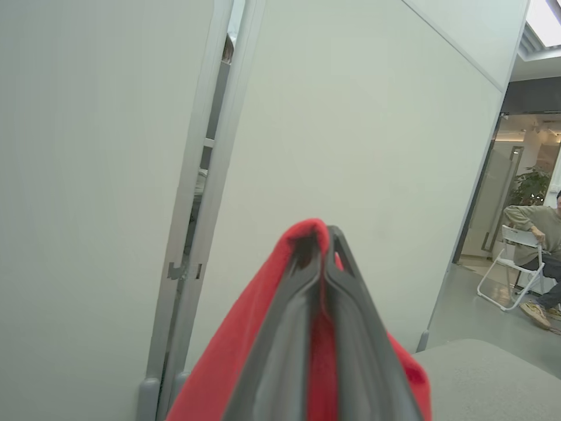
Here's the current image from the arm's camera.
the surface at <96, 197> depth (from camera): 52.2 centimetres.
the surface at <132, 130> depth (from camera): 51.8 centimetres.
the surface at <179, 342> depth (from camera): 65.2 centimetres.
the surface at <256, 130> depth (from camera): 60.9 centimetres.
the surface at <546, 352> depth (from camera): 170.8 centimetres.
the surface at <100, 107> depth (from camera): 48.8 centimetres.
